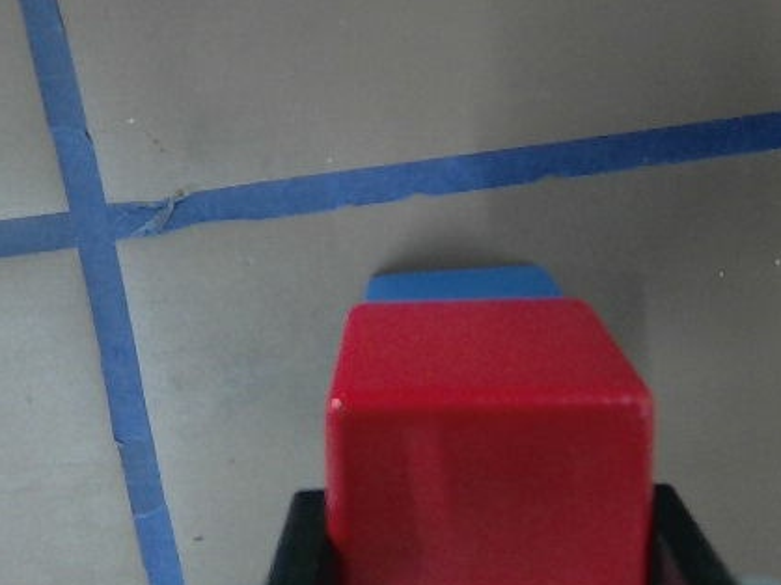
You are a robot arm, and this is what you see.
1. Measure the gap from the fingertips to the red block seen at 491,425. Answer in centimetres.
roughly 4.1cm
